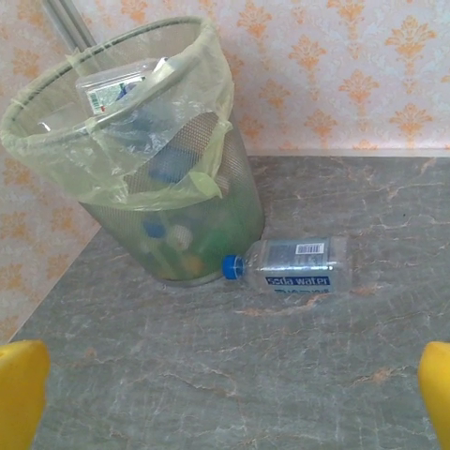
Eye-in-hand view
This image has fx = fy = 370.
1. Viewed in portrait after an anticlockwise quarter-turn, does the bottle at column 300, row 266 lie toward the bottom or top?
top
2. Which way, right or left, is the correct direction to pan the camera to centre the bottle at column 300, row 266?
right
